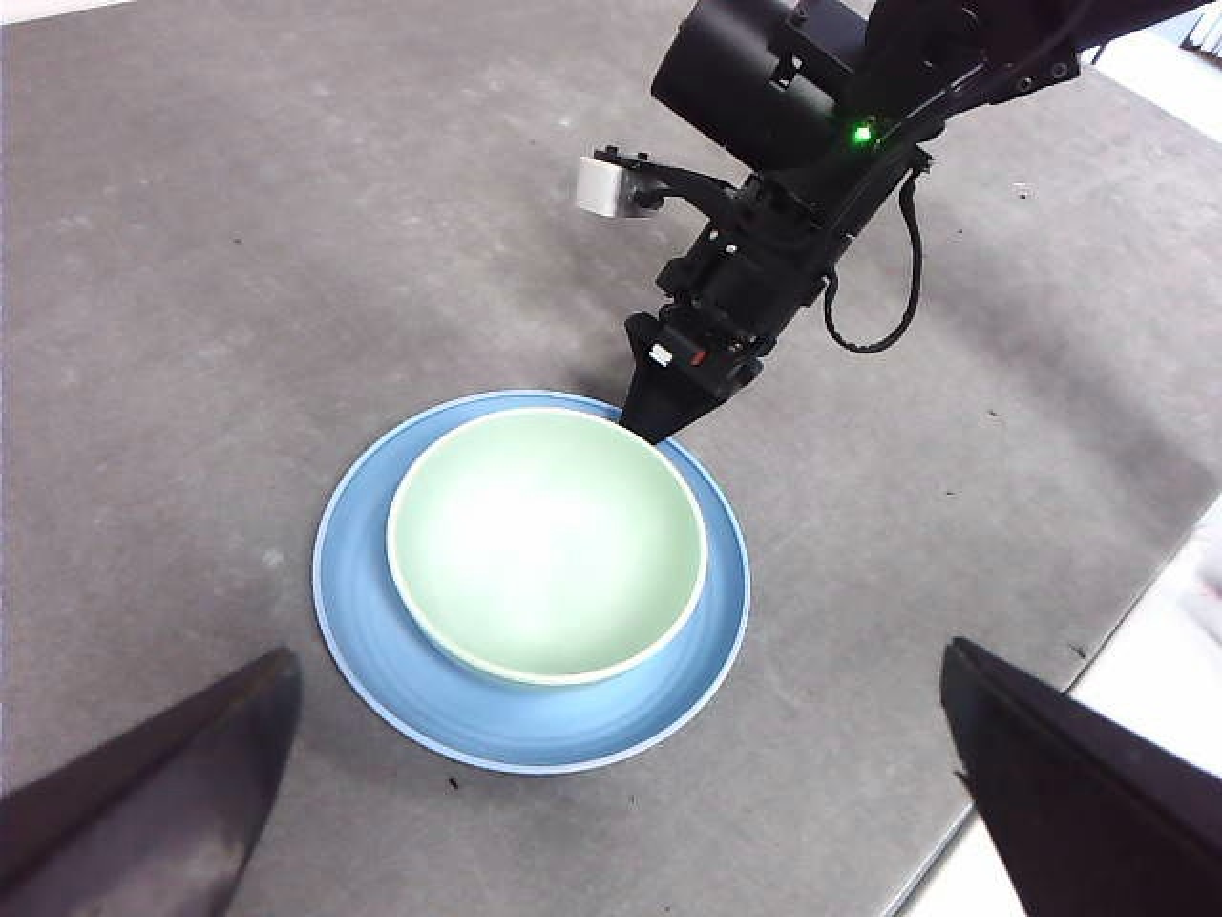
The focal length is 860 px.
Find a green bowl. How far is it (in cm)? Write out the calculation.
Location: (548, 549)
Edges: (388, 547), (705, 547)
Size in pixels = 705 - 388 = 317 px
Physical size ~ 14.4 cm
Distance from the camera = focal length * physical size / size in pixels = 860 * 14.4 / 317 = 39.1 cm
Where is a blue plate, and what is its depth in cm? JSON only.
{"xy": [489, 725], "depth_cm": 36.2}
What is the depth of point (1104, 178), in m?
0.75
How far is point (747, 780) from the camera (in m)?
0.38
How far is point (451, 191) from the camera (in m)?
0.59
